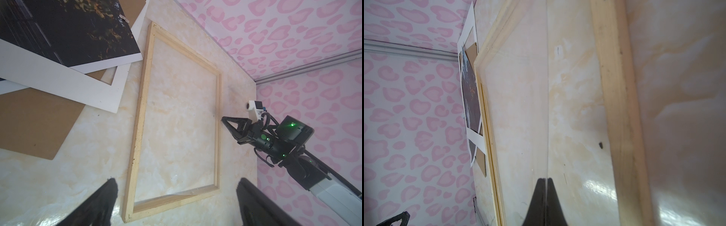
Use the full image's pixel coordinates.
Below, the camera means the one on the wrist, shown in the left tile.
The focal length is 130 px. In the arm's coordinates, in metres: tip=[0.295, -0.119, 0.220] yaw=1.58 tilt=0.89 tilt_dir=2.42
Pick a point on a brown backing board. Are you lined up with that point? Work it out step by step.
Brown backing board: pixel (35, 125)
Where the gripper would land, going straight down: (107, 153)
Offset right in the picture ≈ -0.104 m
Offset up in the picture ≈ 0.049 m
Picture right, in the arm's axes = (cos(yaw), sin(yaw)) = (cos(1.58), sin(1.58)) = (-0.009, 1.000)
Picture up, in the arm's axes = (-sin(yaw), cos(yaw)) = (-1.000, -0.009)
Move = offset right · picture right + offset up · picture up = -0.104 · (-0.009, 1.000) + 0.049 · (-1.000, -0.009) = (-0.048, -0.104) m
Target = tip + move = (0.295, -0.119) + (-0.048, -0.104) = (0.247, -0.223) m
Length of the move = √((-0.048)² + (-0.104)²) = 0.115 m
Lined up (within 0.02 m)? 0.115 ≥ 0.02, so no
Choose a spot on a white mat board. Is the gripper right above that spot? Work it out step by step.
White mat board: pixel (78, 88)
Where the gripper would land, going straight down: (107, 153)
Offset right in the picture ≈ -0.057 m
Offset up in the picture ≈ 0.114 m
Picture right, in the arm's axes = (cos(yaw), sin(yaw)) = (cos(1.58), sin(1.58)) = (-0.009, 1.000)
Picture up, in the arm's axes = (-sin(yaw), cos(yaw)) = (-1.000, -0.009)
Move = offset right · picture right + offset up · picture up = -0.057 · (-0.009, 1.000) + 0.114 · (-1.000, -0.009) = (-0.113, -0.058) m
Target = tip + move = (0.295, -0.119) + (-0.113, -0.058) = (0.182, -0.177) m
Length of the move = √((-0.113)² + (-0.058)²) = 0.127 m
Lined up (within 0.02 m)? 0.127 ≥ 0.02, so no
